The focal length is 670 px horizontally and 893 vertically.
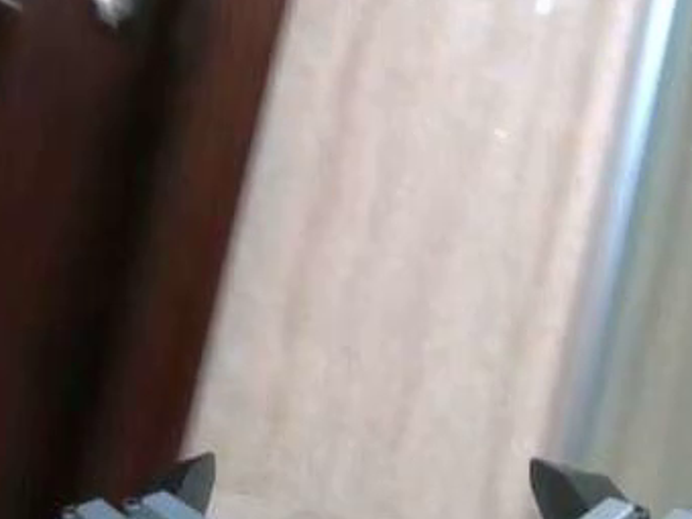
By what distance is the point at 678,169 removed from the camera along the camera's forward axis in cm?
92.9

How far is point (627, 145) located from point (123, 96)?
2.007 ft

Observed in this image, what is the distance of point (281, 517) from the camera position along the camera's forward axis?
0.643 m

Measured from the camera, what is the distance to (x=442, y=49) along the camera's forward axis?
691 mm

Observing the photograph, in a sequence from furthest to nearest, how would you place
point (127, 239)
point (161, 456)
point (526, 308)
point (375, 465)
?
point (526, 308) → point (375, 465) → point (127, 239) → point (161, 456)

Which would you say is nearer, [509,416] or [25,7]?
[25,7]

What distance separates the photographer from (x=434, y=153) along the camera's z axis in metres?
0.697

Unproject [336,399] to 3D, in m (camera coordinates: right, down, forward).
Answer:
(-0.010, 0.104, 0.663)

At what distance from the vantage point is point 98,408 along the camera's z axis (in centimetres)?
57.2

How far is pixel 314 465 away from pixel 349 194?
20.1 centimetres

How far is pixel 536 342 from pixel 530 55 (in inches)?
9.91

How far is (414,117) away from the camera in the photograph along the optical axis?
680 millimetres

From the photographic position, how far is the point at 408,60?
0.669 m

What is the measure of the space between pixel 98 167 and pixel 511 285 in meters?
0.456

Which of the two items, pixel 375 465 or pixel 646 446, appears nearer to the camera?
pixel 375 465

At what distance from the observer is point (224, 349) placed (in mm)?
597

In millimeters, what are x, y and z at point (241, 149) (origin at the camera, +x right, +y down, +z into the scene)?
(-89, -70, 564)

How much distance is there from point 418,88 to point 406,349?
0.201m

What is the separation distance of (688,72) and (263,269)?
0.639 meters

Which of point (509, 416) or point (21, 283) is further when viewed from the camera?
point (509, 416)

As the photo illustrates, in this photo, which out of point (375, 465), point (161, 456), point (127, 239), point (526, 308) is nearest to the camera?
point (161, 456)

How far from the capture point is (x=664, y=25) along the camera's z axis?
0.865 meters

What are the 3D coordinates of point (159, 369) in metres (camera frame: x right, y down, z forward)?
(-0.155, 0.068, 0.555)
